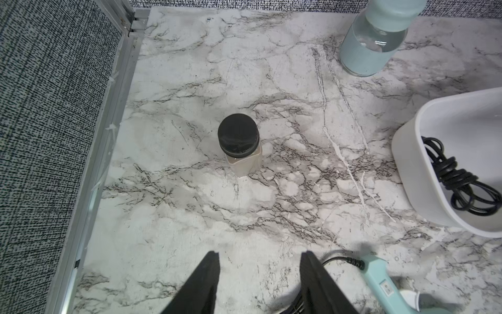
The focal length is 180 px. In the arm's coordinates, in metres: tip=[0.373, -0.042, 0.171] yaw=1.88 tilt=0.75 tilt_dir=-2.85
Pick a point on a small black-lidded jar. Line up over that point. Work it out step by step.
Small black-lidded jar: at (241, 144)
Where the gripper would land: (255, 231)
Offset right in the image ≈ -0.014 m
Offset up in the image ≈ 0.084 m
Image right, in the arm's axes = (cos(yaw), sin(yaw)) = (cos(1.88), sin(1.88)) = (-0.304, 0.953)
Image up, in the arm's axes = (-sin(yaw), cos(yaw)) = (-0.953, -0.304)
Move = offset right * image right + offset up * image up = -0.014 * (-0.304, 0.953) + 0.084 * (-0.953, -0.304) = (-0.076, -0.039) m
Target = tip + move = (0.373, -0.042) + (-0.076, -0.039) = (0.297, -0.081) m
Distance to move = sqrt((-0.076)^2 + (-0.039)^2) = 0.085 m
Already lined up (within 0.02 m)? 0.085 >= 0.02, so no
